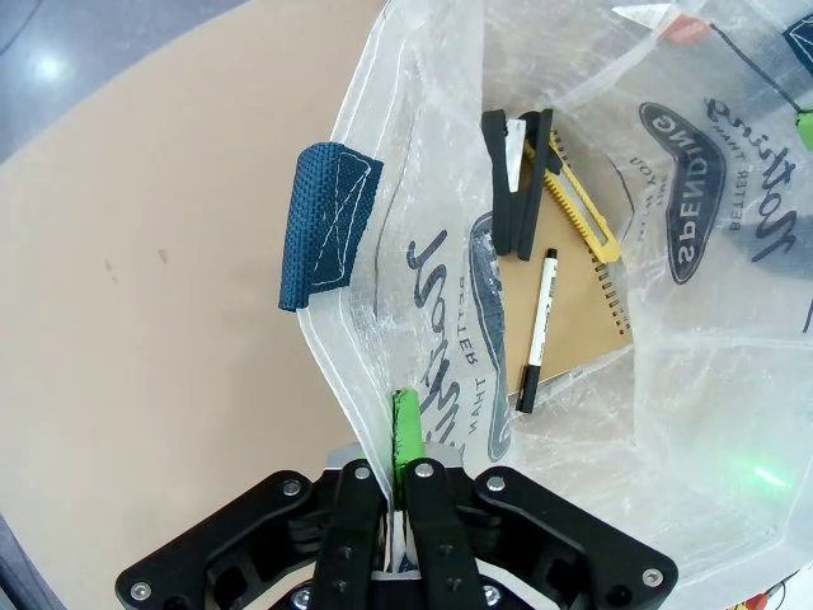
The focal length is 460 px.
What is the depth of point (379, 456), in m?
0.113
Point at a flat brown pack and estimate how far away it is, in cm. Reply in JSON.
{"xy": [578, 306], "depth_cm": 37.2}
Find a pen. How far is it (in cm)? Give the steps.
Location: (536, 333)
Edge pixels: (523, 412), (555, 249)
Apparent size = √((555 − 523)² + (412 − 249)²) = 166 px
True size ≈ 13.2 cm
Distance from the camera = focal length × true size / apparent size = 460 × 13.2 / 166 = 36.6 cm
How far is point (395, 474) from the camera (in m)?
0.115
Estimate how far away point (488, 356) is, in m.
0.217
